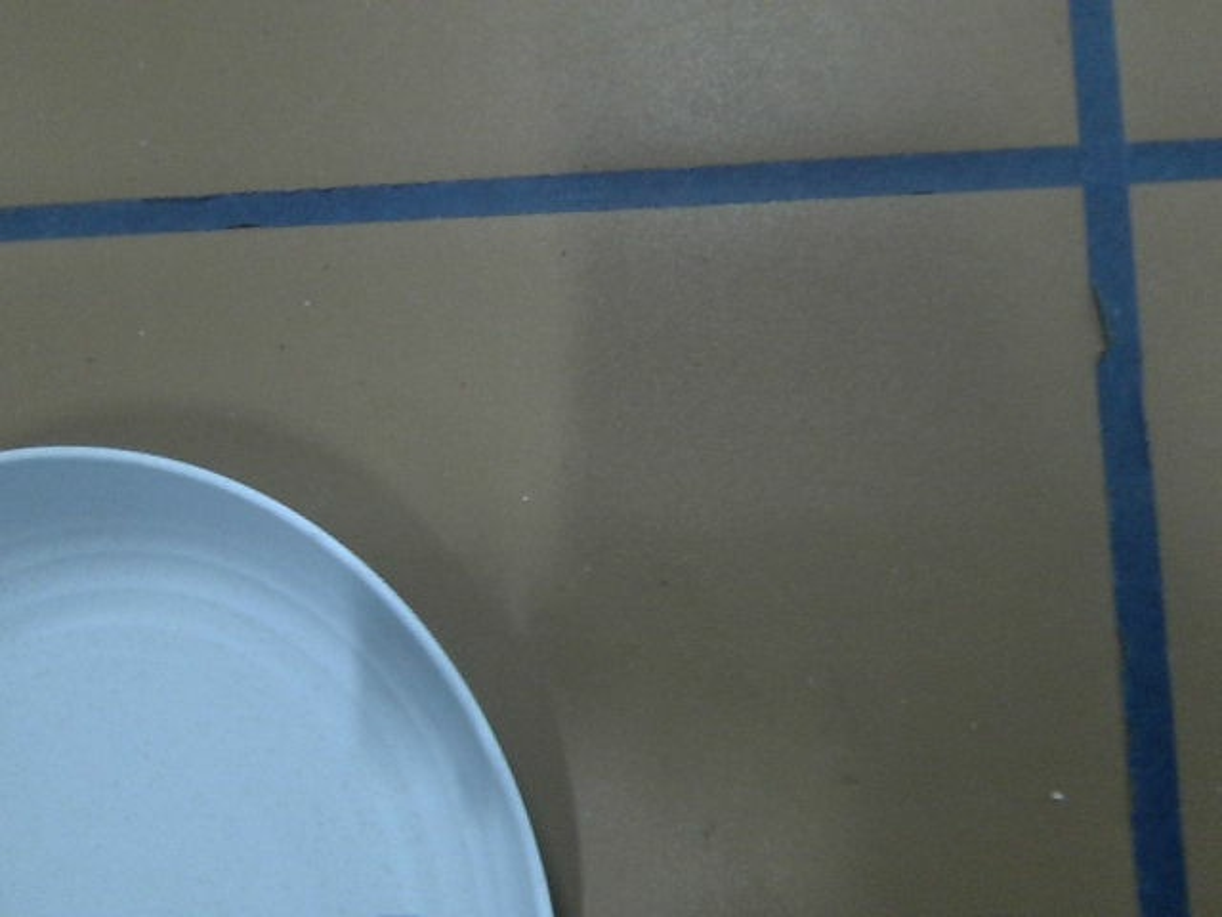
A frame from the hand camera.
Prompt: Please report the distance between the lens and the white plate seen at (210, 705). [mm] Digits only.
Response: 209

